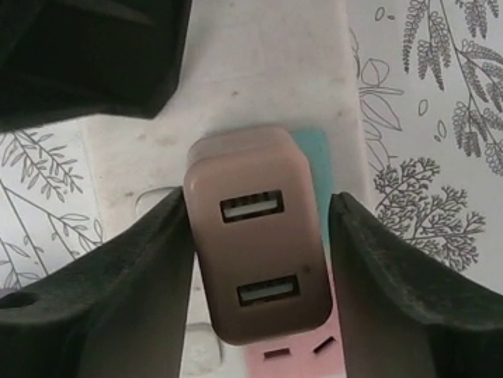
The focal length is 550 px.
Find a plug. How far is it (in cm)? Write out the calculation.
Pixel: (247, 181)
Edges: (197, 246), (320, 221)
Apparent size = √((320 − 197)² + (246 − 221)²) = 126 px
Real size ≈ 2.6 cm
Depth = focal length × real size / apparent size = 550 × 2.6 / 126 = 11.3 cm
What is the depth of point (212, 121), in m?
0.152
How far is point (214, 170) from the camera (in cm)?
11.1
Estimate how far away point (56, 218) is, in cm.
18.4
